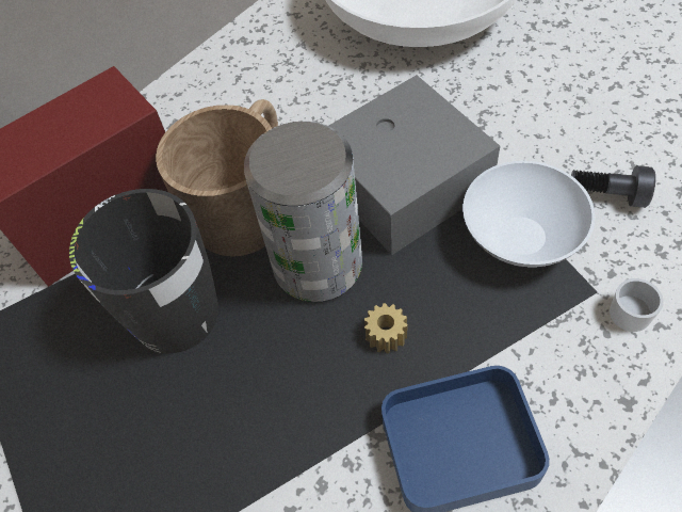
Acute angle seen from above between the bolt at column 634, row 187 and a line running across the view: 11 deg
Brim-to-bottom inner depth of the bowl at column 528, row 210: 3.2 centimeters
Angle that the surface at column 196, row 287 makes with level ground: 86 deg
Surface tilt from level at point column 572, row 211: 51 deg
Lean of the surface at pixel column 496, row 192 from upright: 41 deg
